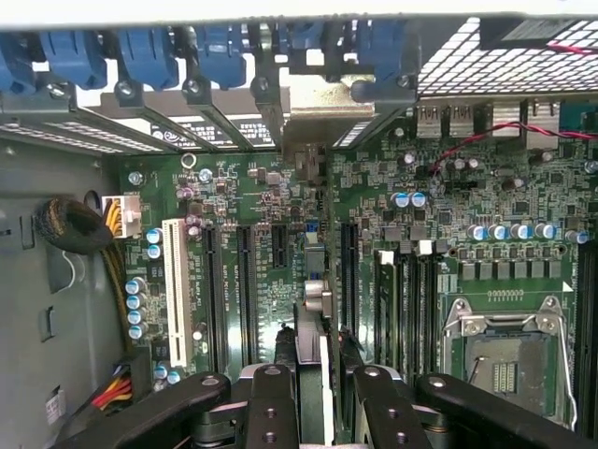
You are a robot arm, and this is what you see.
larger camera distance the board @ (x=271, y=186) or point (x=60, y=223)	The board @ (x=271, y=186).
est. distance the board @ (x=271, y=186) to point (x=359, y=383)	0.140m.
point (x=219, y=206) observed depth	0.219m.
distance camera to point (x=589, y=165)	0.215m.
